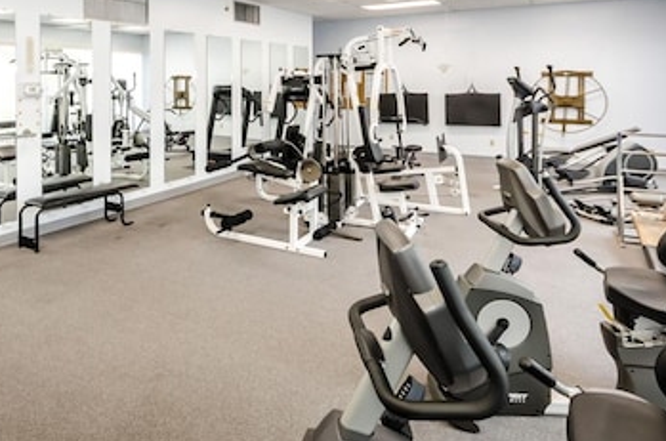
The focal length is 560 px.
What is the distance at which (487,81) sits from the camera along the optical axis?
10.6 m

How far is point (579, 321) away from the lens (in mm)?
3729

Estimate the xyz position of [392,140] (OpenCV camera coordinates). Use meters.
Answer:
(1.10, -1.62, 11.49)

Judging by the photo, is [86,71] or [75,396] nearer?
[75,396]

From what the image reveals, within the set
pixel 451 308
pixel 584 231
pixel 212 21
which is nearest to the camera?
pixel 451 308

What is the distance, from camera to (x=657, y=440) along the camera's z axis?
5.33ft

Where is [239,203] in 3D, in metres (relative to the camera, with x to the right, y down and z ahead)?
(-1.22, -0.22, 7.05)

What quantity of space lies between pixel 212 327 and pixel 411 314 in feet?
7.77

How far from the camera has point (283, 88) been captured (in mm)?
5957

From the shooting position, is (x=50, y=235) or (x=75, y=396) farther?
(x=50, y=235)

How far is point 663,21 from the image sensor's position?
9377 millimetres

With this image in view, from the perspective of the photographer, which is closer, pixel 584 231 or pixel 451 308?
pixel 451 308

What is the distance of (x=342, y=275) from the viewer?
4418mm

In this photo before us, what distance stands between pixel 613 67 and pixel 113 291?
29.3 ft

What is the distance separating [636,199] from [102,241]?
489 centimetres

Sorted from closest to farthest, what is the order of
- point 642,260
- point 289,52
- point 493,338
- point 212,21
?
point 493,338
point 642,260
point 212,21
point 289,52

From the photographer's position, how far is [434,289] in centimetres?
119

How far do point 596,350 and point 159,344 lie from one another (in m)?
2.36

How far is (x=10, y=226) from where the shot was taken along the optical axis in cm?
497

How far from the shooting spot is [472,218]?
255 inches

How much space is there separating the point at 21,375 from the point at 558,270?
392 centimetres

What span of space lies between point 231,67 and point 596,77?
5.98m

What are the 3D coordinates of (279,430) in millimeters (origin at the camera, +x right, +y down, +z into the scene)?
(-238, 872, 2378)
